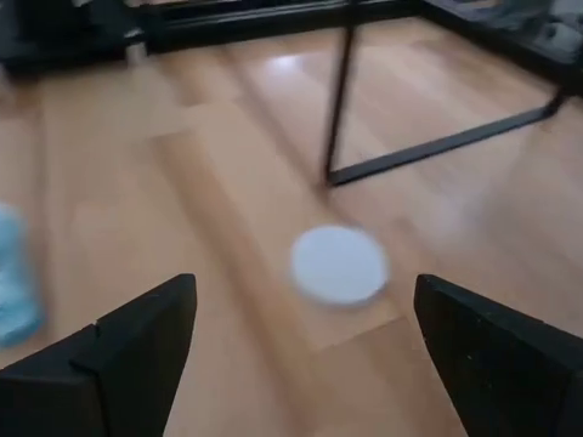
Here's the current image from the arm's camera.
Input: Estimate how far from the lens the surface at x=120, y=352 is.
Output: About 0.064 m
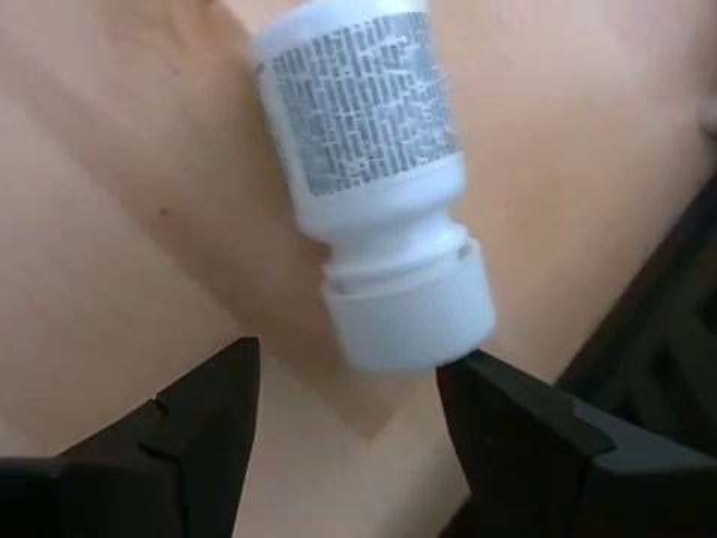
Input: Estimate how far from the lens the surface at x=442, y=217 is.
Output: About 0.090 m
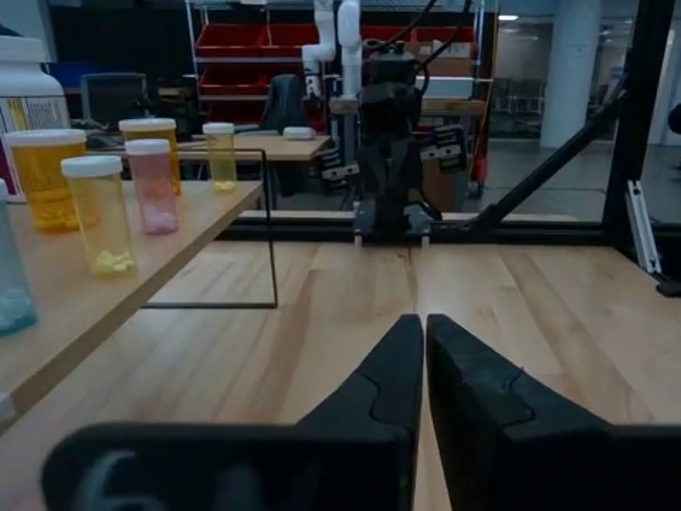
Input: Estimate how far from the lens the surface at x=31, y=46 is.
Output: About 0.405 m
